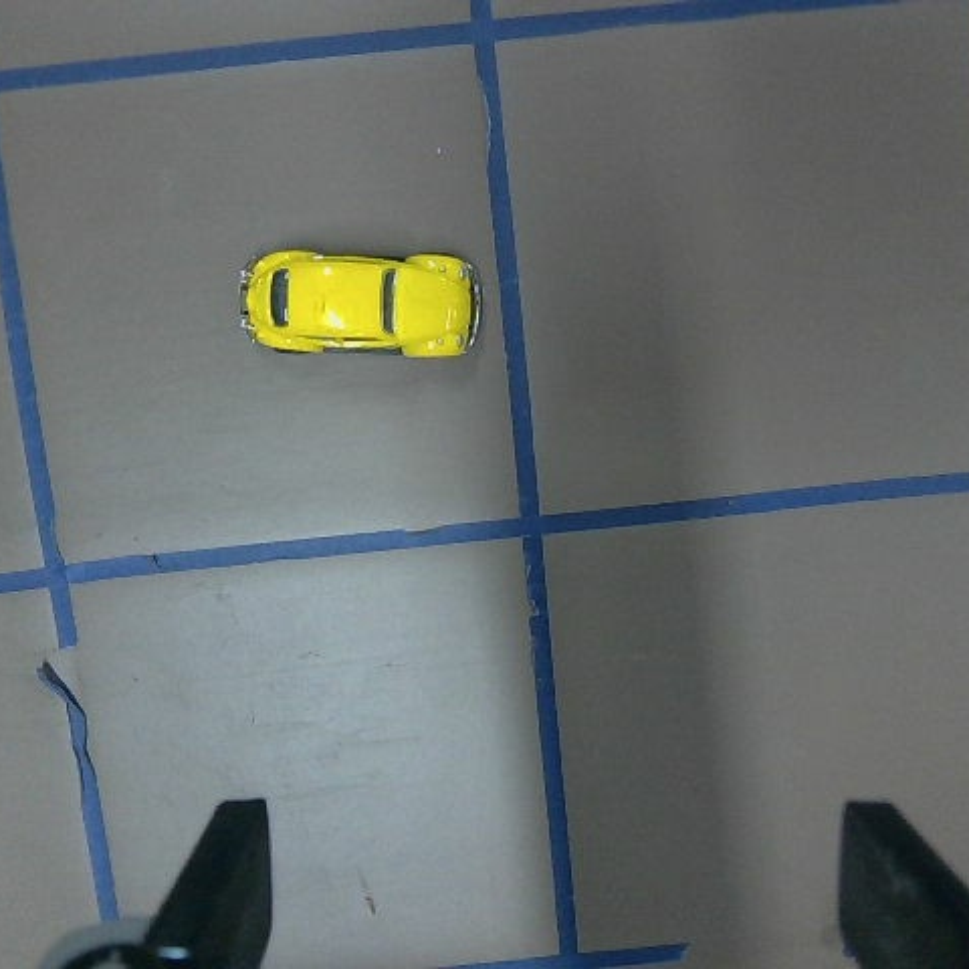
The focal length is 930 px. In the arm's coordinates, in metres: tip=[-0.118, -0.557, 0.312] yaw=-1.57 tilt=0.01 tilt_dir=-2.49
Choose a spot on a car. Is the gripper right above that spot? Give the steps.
Car: at (305, 301)
Spot straight below the gripper: (495, 528)
Offset right in the image ~ -0.088 m
Offset up in the image ~ 0.112 m
Image right, in the arm's axes = (cos(yaw), sin(yaw)) = (cos(-1.57), sin(-1.57)) = (0.001, -1.000)
Image up, in the arm's axes = (-sin(yaw), cos(yaw)) = (1.000, 0.001)
Move = offset right * image right + offset up * image up = -0.088 * (0.001, -1.000) + 0.112 * (1.000, 0.001) = (0.112, 0.088) m
Goal = tip + move = (-0.118, -0.557) + (0.112, 0.088) = (-0.006, -0.469) m
Distance to move = sqrt(0.112**2 + 0.088**2) = 0.142 m
Lined up (within 0.02 m)? 0.142 >= 0.02, so no
